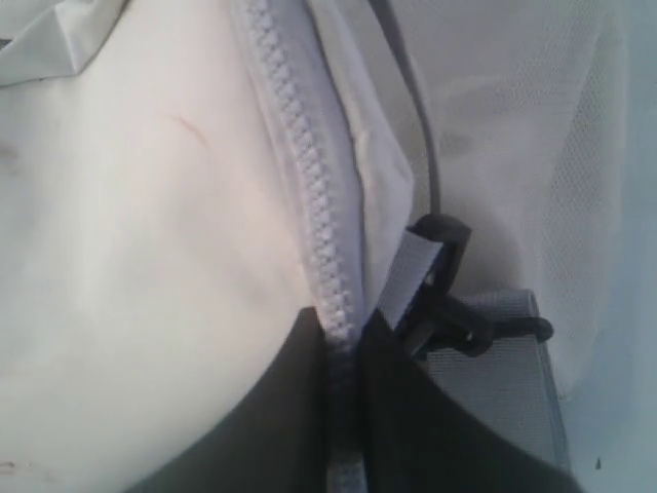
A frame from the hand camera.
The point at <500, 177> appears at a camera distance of 226 mm.
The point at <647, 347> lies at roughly 213 mm from the camera.
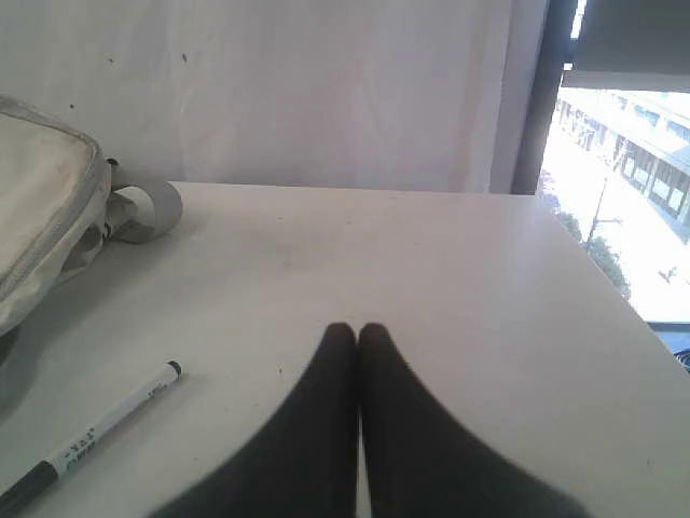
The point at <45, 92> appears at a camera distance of 724 mm.
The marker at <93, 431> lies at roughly 337 mm from the camera.
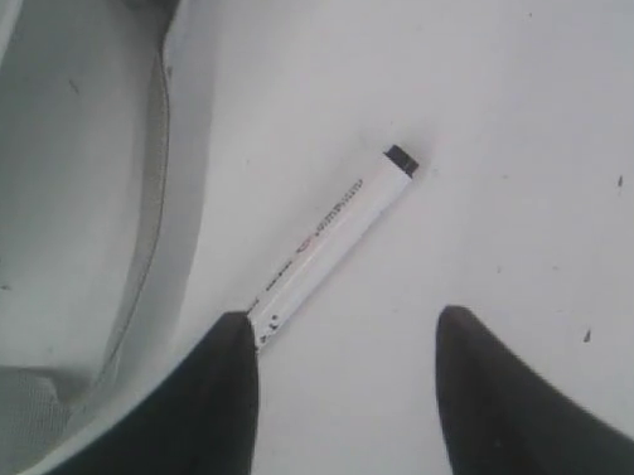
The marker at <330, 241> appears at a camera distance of 215 mm.
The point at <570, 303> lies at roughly 225 mm from the camera.
